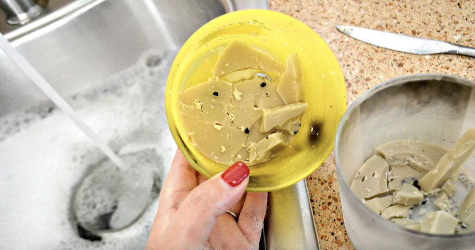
The overall length of the broken wax piece at (411, 153) works out to 5.0 cm.
The estimated depth of the broken wax piece at (411, 153) from the camera is 34.3 cm.
